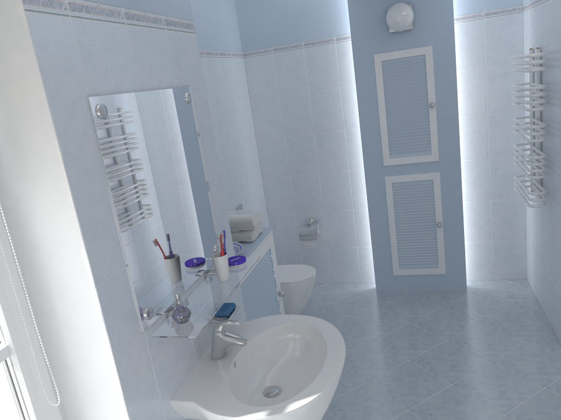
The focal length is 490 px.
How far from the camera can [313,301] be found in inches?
158

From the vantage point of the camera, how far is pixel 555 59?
266cm

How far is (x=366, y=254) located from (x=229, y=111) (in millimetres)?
1666

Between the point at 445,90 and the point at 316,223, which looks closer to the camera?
the point at 445,90

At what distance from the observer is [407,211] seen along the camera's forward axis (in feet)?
12.3

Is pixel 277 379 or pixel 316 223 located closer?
pixel 277 379

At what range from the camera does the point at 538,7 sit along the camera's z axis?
2.95 metres

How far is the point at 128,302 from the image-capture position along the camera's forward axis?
1.37m

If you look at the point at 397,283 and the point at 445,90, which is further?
the point at 397,283

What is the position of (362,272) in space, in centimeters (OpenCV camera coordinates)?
(71, 54, 419)

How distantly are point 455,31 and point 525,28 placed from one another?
450mm

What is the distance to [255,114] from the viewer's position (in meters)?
4.04

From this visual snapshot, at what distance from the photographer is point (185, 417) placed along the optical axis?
1626 mm

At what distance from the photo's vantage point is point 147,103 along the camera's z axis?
1526 millimetres

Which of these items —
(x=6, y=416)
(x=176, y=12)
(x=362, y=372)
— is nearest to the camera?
(x=6, y=416)

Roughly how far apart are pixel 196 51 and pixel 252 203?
2.08 m

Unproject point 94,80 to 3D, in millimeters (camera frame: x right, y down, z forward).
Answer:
(-494, -344, 1291)

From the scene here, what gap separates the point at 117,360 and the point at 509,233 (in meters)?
3.34

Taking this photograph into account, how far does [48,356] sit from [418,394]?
80.7 inches

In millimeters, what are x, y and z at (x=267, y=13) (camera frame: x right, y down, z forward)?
(-105, -1536, 3789)

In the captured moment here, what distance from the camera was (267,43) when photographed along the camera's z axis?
385 cm

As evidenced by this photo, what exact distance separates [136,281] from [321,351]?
0.79m

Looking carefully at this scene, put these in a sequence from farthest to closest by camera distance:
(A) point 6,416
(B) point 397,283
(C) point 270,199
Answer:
(C) point 270,199
(B) point 397,283
(A) point 6,416
